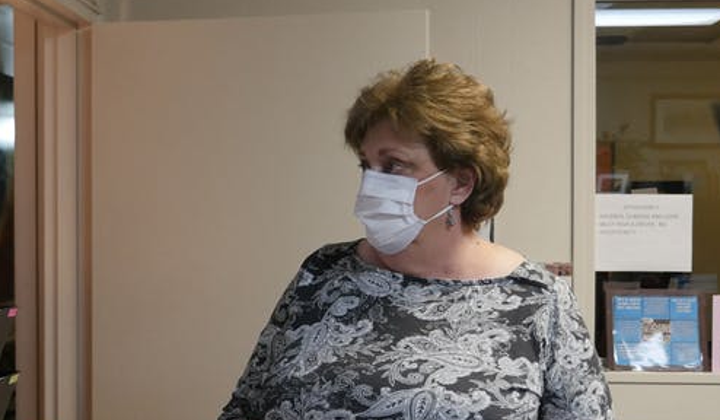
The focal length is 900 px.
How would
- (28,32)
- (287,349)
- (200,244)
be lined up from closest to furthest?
(287,349) < (200,244) < (28,32)

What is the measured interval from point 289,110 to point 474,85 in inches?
49.7

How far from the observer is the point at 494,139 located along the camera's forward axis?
156cm

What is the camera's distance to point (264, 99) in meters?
2.74

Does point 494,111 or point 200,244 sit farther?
point 200,244

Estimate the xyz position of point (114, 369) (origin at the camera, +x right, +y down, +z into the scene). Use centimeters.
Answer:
(-76, 49, 274)

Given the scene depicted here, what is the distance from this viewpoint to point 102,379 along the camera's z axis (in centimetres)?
275

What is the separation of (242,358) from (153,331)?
0.29 m

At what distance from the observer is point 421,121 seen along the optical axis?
149cm

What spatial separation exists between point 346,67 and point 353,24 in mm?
130

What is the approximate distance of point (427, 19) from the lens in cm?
271

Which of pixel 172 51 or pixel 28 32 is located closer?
pixel 172 51

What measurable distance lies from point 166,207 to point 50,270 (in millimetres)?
437

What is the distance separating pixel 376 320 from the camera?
1.47 metres

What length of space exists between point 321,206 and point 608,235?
0.94 metres

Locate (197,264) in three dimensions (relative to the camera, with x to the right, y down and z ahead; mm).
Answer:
(-496, 167, 2728)

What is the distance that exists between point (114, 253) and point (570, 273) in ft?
4.68

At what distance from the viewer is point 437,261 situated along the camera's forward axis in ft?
5.02

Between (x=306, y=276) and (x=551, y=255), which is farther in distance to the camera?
(x=551, y=255)

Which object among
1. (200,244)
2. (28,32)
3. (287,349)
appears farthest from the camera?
(28,32)

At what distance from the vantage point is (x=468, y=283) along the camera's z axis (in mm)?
1494

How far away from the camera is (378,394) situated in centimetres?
138

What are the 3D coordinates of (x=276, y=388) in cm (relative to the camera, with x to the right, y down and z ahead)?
(-14, 29, 145)
